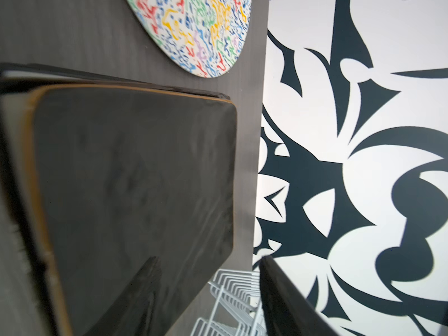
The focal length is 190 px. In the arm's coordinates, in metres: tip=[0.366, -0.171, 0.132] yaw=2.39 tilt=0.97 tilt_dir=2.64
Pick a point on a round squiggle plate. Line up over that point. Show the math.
Round squiggle plate: at (198, 30)
Going straight down, the gripper lands at: (116, 217)
Gap right in the picture ≈ 0.143 m
Gap up in the picture ≈ 0.157 m
Picture right, in the arm's axes = (cos(yaw), sin(yaw)) = (cos(2.39), sin(2.39)) = (-0.731, 0.683)
Picture up, in the arm's axes = (-sin(yaw), cos(yaw)) = (-0.683, -0.731)
Move = gap right × picture right + gap up × picture up = 0.143 × (-0.731, 0.683) + 0.157 × (-0.683, -0.731) = (-0.212, -0.017) m
Goal = tip + move = (0.366, -0.171) + (-0.212, -0.017) = (0.154, -0.188) m
Length of the move = √((-0.212)² + (-0.017)²) = 0.213 m
Lined up before the move (within 0.02 m)? 0.213 ≥ 0.02, so no
